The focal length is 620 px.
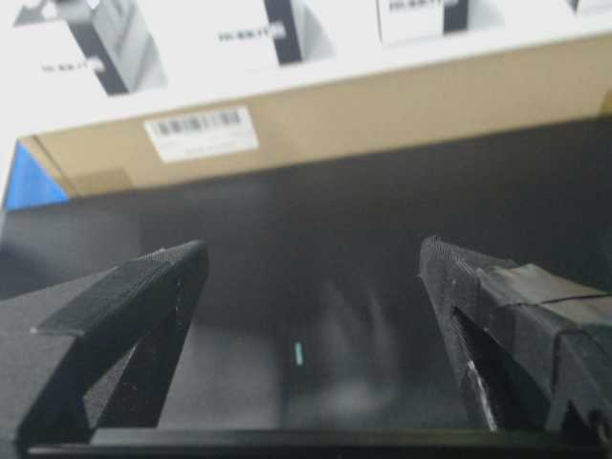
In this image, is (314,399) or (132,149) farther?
(132,149)

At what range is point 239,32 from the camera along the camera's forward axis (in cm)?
33.1

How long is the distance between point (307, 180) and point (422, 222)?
3.51 inches

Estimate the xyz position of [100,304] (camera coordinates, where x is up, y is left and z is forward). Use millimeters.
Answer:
(-11, 33, 101)

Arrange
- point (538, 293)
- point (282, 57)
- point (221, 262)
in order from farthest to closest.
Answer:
point (221, 262) > point (282, 57) > point (538, 293)

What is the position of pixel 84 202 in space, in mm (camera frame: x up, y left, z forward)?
(27, 163, 467)

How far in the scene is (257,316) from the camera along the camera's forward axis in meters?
0.39

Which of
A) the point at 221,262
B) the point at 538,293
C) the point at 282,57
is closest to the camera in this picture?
the point at 538,293

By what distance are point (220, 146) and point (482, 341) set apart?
0.33 metres

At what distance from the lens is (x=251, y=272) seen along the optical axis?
408 millimetres

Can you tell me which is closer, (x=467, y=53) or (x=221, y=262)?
(x=467, y=53)

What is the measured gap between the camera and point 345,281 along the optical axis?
0.39 m

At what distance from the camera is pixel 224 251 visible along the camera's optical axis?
421 mm

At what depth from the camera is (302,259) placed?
16.04 inches

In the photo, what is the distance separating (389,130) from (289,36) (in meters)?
0.13

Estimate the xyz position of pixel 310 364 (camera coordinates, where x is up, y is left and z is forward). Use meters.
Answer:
(-0.074, -0.005, 0.364)

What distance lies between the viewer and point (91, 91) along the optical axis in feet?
1.17

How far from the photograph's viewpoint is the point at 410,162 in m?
0.44

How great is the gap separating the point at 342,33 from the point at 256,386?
210 millimetres

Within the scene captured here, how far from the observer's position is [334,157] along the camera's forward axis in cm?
45.4

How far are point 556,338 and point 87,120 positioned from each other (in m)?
0.34

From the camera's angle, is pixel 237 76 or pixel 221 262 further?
pixel 221 262

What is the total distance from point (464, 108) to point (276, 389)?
0.733 feet
